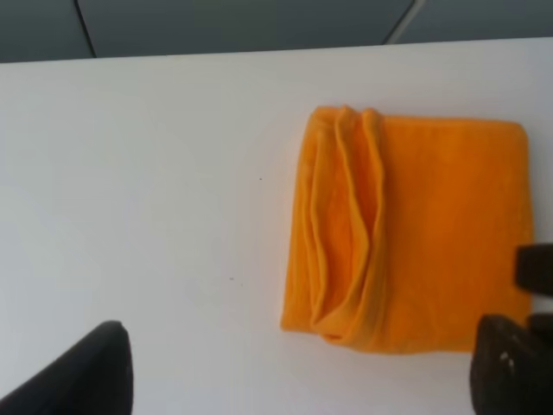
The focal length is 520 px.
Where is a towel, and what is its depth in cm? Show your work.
Location: (410, 237)
Edge pixels: (402, 352), (424, 118)
Size in pixels = sqrt((424 - 402)^2 + (352 - 118)^2) = 235 px
Physical size ≈ 17.7 cm
Depth = focal length * physical size / size in pixels = 520 * 17.7 / 235 = 39.2 cm
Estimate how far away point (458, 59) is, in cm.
47.1
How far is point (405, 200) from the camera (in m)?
0.382
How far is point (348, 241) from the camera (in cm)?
35.7
